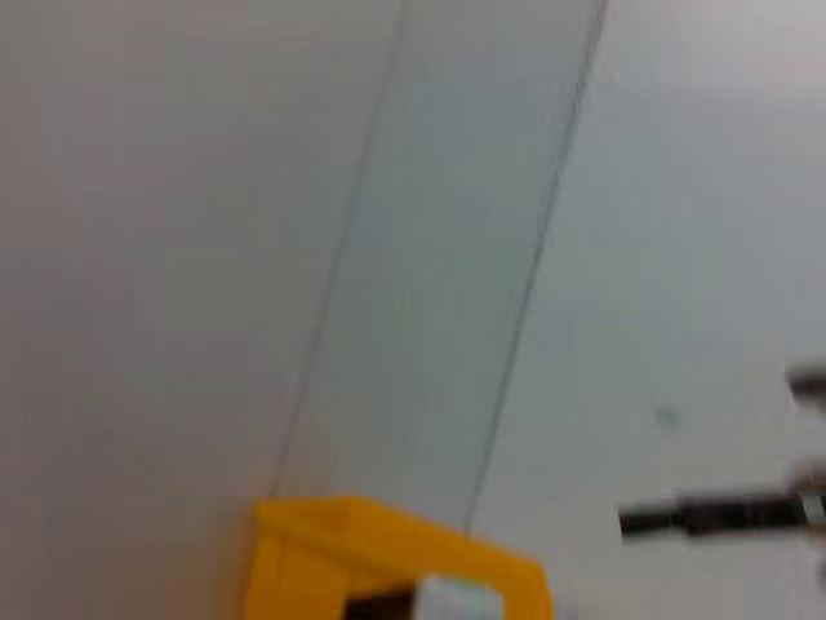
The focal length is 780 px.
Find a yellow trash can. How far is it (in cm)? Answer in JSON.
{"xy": [325, 552], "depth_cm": 55.8}
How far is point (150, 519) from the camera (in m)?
0.528
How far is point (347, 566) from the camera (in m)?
0.548
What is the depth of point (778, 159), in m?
0.896
